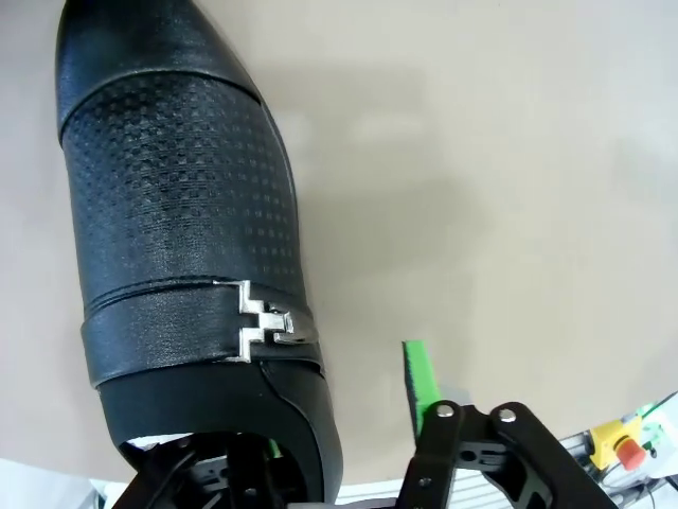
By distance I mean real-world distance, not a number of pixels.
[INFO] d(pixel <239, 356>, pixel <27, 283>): 17.9 cm
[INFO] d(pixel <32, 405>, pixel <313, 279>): 24.7 cm
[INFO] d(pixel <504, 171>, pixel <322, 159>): 8.9 cm
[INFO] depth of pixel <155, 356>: 9.6 cm
